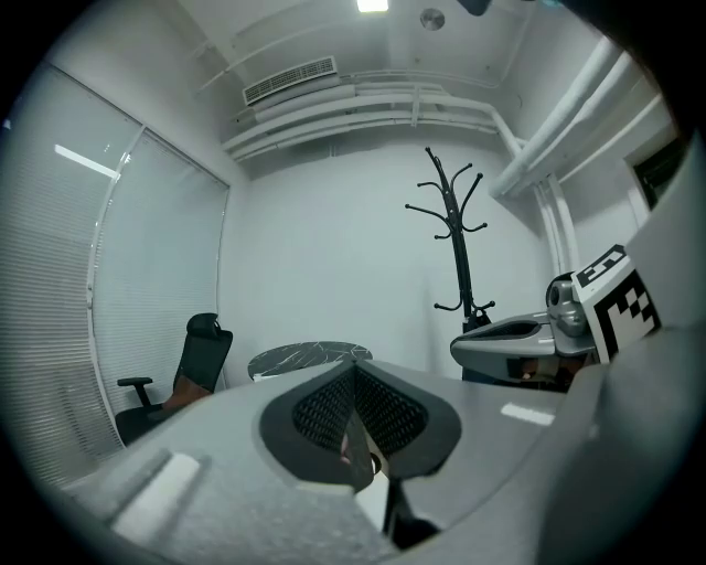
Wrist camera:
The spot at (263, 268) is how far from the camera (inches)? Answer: 64.3 inches.
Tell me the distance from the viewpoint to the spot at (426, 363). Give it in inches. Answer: 50.4 inches.
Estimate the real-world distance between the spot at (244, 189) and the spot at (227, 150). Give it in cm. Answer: 52.2 centimetres.
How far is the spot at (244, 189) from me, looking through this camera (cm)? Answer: 174.3 centimetres.
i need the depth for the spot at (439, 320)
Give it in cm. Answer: 130.6 centimetres.
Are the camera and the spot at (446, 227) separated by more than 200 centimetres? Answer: No.
